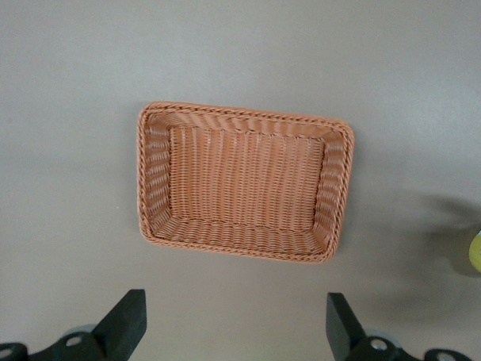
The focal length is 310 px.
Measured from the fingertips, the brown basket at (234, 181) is 0.408 metres away.
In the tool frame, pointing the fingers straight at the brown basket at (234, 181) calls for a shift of 0.029 metres left and 0.048 metres up.
